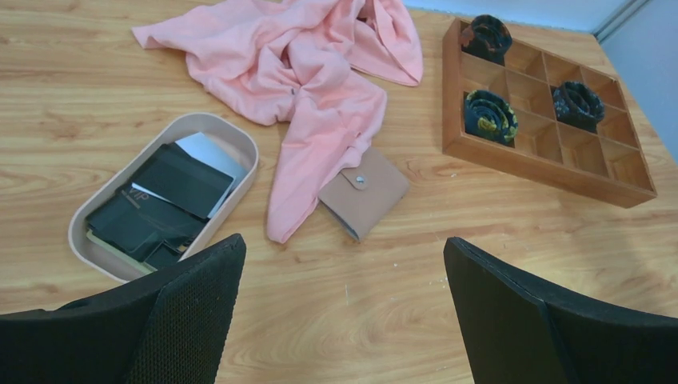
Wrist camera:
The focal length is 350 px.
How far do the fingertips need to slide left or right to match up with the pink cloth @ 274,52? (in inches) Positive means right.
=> -3.9
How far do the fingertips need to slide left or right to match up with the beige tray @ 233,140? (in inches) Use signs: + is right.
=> -5.2
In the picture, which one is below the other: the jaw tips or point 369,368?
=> Point 369,368
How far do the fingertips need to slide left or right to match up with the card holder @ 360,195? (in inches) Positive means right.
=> +0.6
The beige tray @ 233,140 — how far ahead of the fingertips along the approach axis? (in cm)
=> 21.9
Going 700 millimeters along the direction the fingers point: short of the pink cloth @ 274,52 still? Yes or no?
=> No
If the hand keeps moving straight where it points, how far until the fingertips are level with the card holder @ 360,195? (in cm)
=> 18.3
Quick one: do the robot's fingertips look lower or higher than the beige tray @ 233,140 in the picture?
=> Lower
